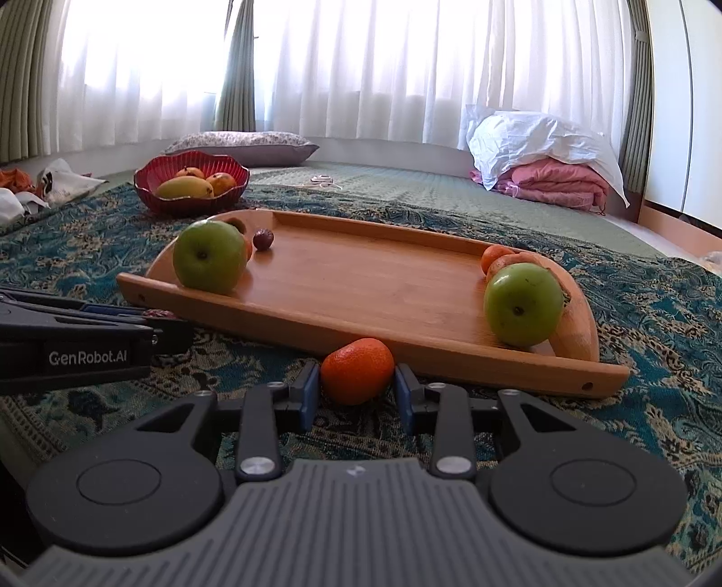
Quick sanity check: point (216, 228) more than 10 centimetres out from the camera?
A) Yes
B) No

A

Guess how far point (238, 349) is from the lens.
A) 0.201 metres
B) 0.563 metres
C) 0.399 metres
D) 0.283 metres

A

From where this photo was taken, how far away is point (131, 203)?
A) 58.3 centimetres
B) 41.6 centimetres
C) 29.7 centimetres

A

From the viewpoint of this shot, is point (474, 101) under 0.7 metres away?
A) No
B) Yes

A

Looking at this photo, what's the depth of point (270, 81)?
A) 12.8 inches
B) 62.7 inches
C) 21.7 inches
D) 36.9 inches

B

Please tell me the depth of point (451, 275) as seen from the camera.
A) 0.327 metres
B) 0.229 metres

A

